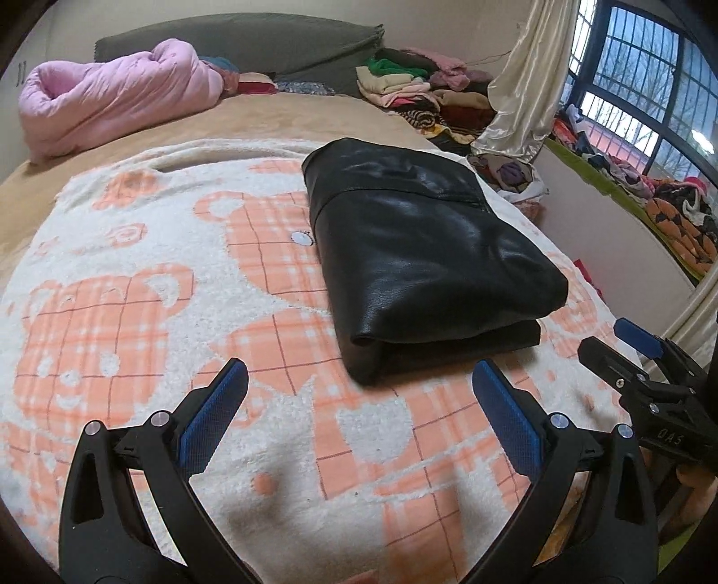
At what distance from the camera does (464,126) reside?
4.960 feet

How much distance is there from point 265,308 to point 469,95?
1889 mm

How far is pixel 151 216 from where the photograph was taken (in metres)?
0.295

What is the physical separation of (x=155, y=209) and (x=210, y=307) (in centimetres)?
22.0

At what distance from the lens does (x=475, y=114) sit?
1468 millimetres

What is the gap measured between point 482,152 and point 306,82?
4.127ft

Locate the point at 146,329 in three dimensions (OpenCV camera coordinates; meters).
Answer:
(-0.186, 0.037, 0.188)

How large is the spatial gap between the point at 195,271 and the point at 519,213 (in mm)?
677

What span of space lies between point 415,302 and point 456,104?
177.7cm

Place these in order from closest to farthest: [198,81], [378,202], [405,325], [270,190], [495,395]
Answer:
[495,395] → [405,325] → [378,202] → [270,190] → [198,81]

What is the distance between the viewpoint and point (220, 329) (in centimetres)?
21.2

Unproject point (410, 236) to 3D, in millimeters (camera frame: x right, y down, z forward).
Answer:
(41, -40, 213)

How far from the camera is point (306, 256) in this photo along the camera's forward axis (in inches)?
11.98

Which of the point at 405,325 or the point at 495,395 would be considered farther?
the point at 405,325

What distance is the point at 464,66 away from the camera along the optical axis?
4.048 feet

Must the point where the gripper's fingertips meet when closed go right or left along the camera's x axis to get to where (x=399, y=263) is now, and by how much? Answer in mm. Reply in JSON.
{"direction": "right", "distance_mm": 29}

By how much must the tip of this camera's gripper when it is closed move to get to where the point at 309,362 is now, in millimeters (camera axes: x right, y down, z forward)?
(-38, 25, 81)

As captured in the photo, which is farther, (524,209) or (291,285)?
(524,209)

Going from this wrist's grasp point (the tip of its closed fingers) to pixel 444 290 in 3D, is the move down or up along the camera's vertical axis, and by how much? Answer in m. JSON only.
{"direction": "up", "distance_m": 0.032}

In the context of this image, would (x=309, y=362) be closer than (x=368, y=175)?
Yes

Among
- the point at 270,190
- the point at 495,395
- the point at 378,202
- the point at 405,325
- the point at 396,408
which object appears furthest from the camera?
the point at 270,190

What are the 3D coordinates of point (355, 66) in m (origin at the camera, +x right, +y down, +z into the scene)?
(-0.024, -1.547, 1.501)

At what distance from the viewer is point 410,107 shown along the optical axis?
4.480 ft

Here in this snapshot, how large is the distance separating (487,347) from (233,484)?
9.20 inches

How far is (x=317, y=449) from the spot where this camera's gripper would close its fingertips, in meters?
0.083

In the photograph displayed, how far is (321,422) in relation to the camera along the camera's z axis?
17.5cm

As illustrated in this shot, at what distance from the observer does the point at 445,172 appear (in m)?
0.306
